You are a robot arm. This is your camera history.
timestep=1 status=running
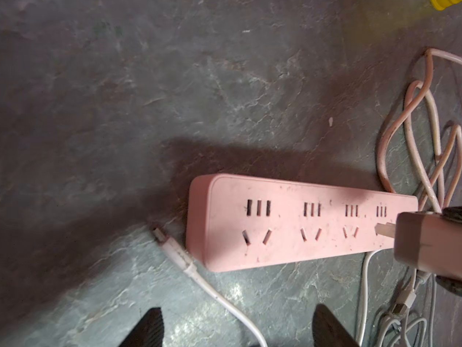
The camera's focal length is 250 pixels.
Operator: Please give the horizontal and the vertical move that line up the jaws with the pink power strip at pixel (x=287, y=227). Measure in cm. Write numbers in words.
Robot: Right by three centimetres / up by zero centimetres.
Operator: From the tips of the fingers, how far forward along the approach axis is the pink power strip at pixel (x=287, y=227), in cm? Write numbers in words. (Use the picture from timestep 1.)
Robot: Five centimetres.
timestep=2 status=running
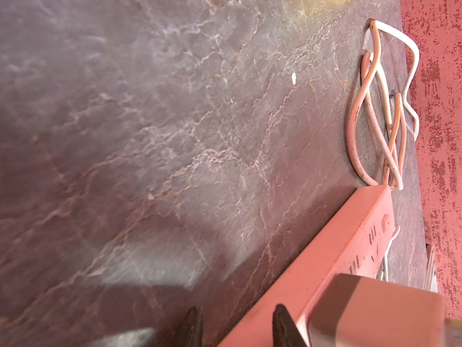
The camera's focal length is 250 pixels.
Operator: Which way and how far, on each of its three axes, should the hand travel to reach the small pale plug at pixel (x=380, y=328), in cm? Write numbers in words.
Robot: Right by six centimetres / down by one centimetre / back by zero centimetres.
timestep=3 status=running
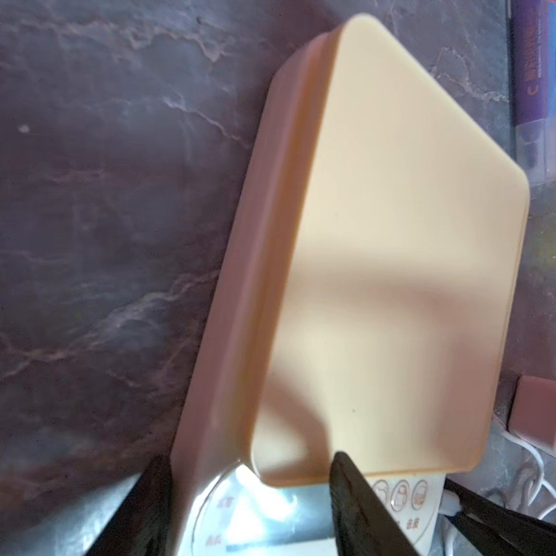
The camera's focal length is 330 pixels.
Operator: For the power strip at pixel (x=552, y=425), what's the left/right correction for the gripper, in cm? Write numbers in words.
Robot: Right by twenty centimetres.
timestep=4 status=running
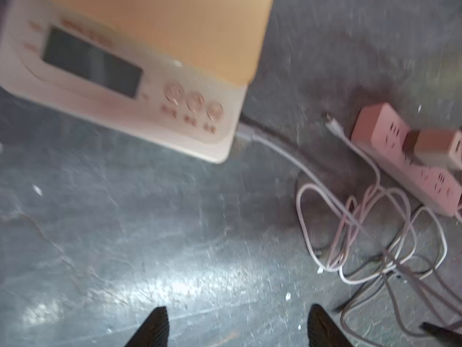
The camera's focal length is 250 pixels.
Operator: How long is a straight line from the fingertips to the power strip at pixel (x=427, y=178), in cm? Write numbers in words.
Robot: Thirty-two centimetres.
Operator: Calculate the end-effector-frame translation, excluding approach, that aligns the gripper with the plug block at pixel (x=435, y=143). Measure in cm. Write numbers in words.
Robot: Right by twenty centimetres / up by one centimetre.
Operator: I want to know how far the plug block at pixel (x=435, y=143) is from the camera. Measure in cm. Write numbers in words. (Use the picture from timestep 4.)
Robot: Twenty-four centimetres.
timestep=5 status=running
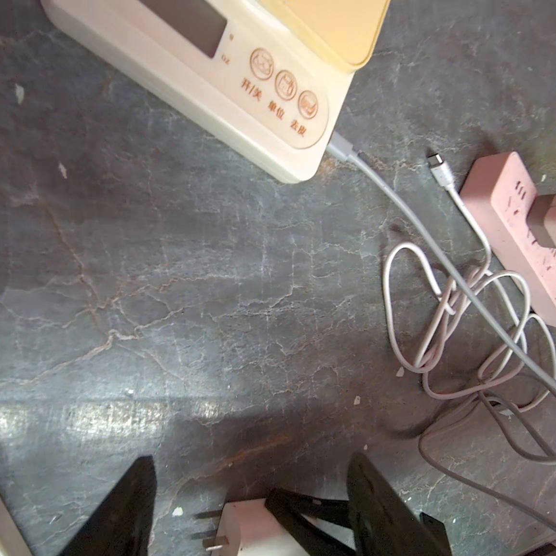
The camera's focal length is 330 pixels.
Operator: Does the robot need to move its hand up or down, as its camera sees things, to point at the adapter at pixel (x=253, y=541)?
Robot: Down.
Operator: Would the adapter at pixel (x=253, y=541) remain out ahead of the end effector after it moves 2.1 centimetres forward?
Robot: Yes.
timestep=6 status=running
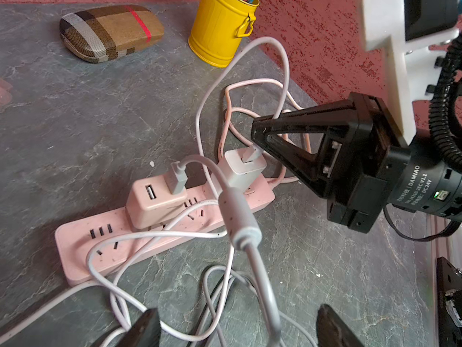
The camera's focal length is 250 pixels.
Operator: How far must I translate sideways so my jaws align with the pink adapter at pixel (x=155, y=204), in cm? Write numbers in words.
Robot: Left by six centimetres.
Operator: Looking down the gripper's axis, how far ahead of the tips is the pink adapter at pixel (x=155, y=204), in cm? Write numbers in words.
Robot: Ten centimetres.
